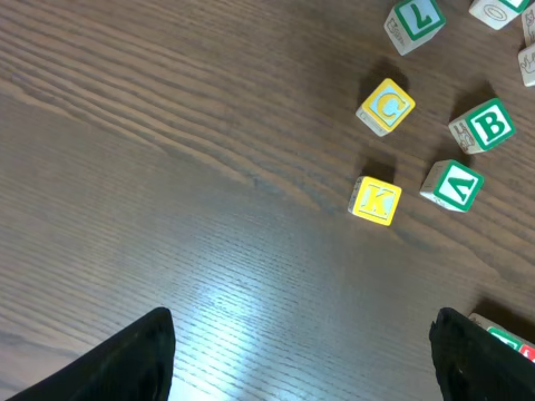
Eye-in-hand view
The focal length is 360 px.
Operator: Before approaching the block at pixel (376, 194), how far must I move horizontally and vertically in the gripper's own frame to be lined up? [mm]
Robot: 57 mm right, 42 mm down
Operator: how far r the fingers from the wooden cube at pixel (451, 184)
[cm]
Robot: 21.3 cm
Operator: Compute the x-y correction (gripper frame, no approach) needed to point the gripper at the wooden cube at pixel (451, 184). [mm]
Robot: 113 mm right, 35 mm down
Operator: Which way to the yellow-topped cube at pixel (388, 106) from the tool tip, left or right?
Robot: Right
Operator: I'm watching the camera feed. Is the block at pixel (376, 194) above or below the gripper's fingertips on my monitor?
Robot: Above
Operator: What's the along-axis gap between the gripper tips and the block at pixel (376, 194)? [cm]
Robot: 17.3 cm
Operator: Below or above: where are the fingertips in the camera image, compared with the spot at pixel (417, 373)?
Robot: Above
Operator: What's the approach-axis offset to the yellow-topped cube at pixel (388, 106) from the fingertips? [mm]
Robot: 200 mm
